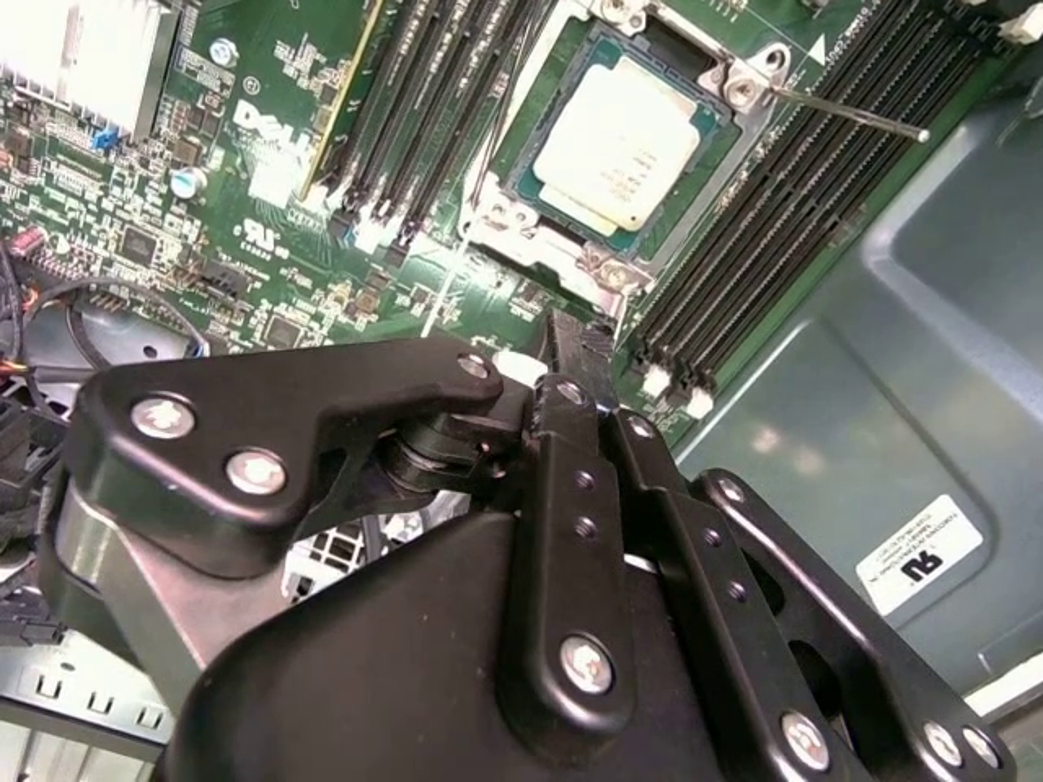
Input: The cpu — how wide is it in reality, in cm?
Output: 4.2
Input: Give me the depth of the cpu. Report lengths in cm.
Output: 20.2
